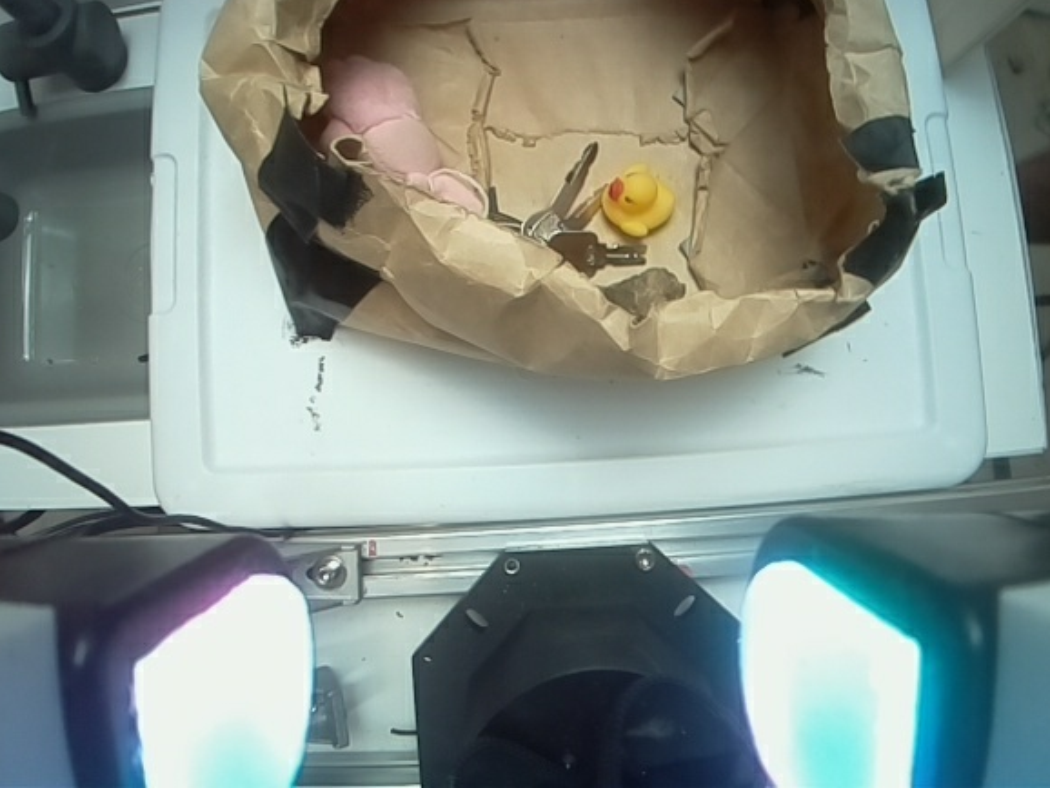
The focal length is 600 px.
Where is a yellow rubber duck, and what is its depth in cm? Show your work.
Pixel: (638, 202)
Edges: (614, 226), (661, 179)
Apparent size = √((661 - 614)² + (226 - 179)²) = 66 px
Physical size ≈ 2.9 cm
Distance = focal length · physical size / apparent size = 600 · 2.9 / 66 = 26.4 cm
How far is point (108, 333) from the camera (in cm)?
29.7
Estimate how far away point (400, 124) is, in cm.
26.7
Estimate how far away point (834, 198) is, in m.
0.277
